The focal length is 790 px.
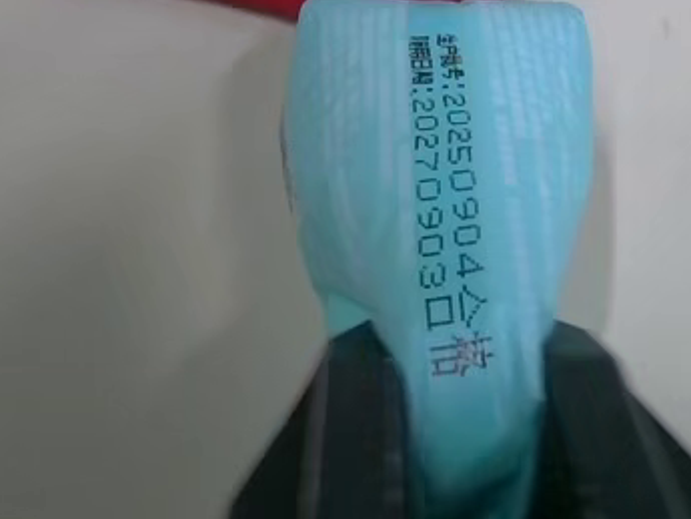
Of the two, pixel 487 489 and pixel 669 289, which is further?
pixel 669 289

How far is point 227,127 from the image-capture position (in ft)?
0.461

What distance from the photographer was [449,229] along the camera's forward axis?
0.087 meters

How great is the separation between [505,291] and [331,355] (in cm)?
2.0

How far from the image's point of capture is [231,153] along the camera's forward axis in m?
0.137

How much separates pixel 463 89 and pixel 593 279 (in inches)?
1.69

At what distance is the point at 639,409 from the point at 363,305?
0.107ft

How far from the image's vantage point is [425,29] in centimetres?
10.5

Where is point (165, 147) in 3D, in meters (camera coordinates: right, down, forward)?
(-0.031, -0.020, 0.137)

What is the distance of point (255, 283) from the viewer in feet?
0.399

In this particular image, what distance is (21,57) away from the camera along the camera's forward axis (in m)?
0.149

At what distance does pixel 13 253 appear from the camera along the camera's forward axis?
0.408 feet

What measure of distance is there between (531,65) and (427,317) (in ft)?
0.137

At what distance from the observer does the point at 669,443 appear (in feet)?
0.221

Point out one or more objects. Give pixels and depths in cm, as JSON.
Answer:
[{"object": "light blue packet", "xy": [449, 157], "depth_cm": 9.3}]

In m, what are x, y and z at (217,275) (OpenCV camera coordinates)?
(-0.020, 0.002, 0.122)

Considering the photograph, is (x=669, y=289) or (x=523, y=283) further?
(x=669, y=289)

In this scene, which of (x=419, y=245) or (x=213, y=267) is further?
(x=213, y=267)
